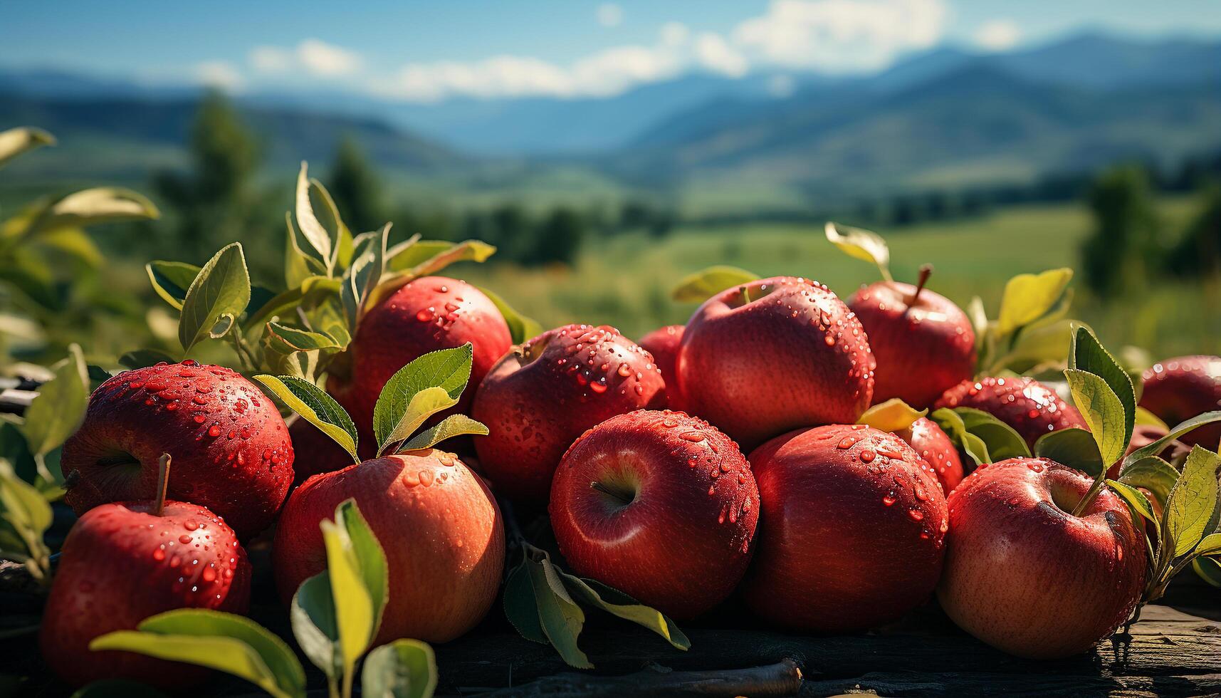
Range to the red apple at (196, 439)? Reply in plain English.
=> In this image, the depth of the red apple at (196, 439) is roughly 36 cm.
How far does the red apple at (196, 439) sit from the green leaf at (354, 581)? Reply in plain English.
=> The 3D distance between the green leaf at (354, 581) and the red apple at (196, 439) comes to 12 cm.
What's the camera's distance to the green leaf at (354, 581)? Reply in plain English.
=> The distance from the camera to the green leaf at (354, 581) is 27 cm.
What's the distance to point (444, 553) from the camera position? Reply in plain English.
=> Point (444, 553) has a depth from the camera of 36 cm.
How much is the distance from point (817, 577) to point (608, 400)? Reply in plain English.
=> Point (608, 400) lies at a distance from point (817, 577) of about 11 cm.
